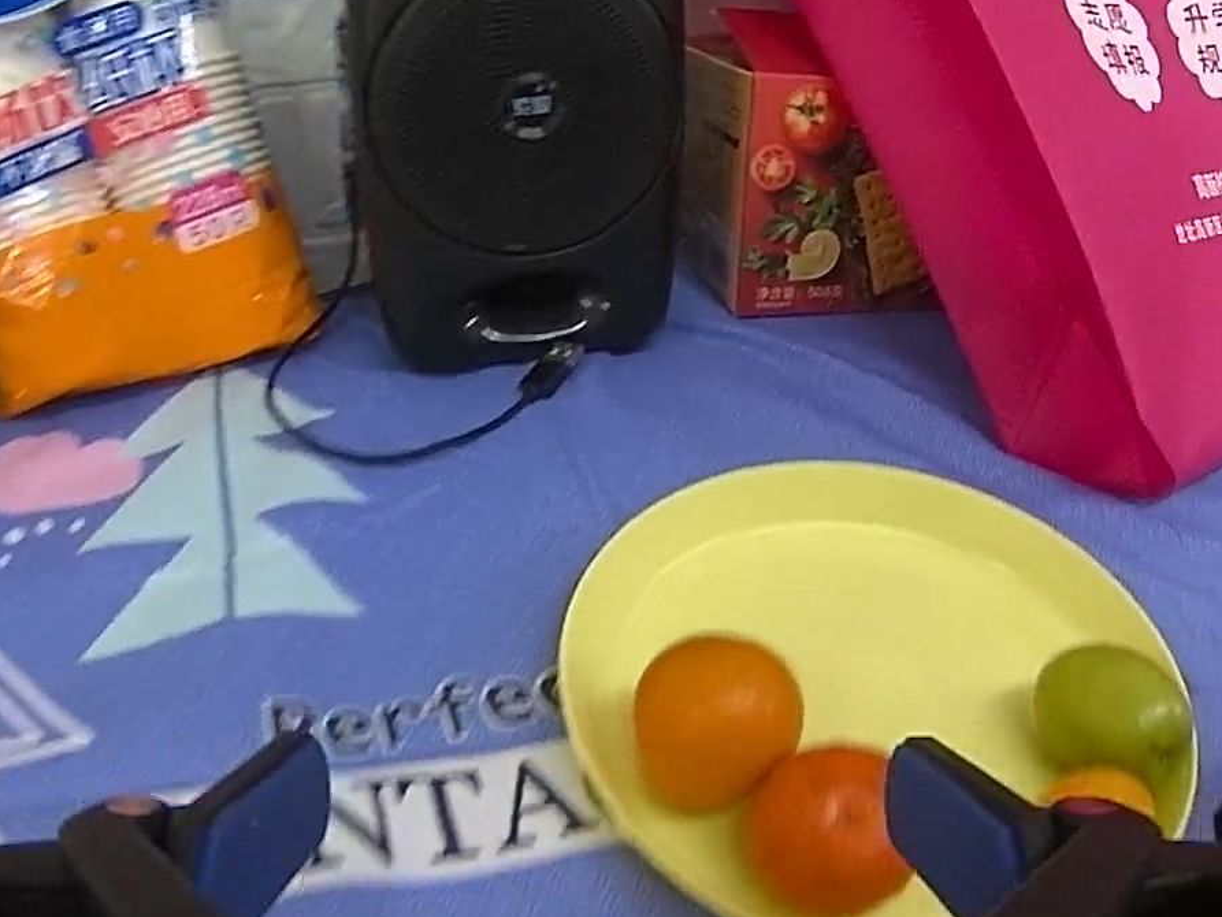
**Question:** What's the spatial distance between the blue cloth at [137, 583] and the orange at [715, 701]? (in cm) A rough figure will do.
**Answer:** 19

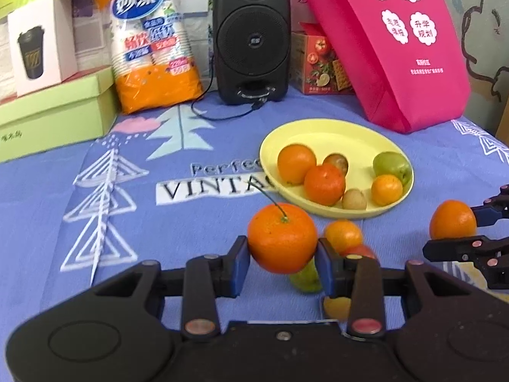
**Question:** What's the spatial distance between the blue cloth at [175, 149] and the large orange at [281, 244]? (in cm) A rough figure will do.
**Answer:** 26

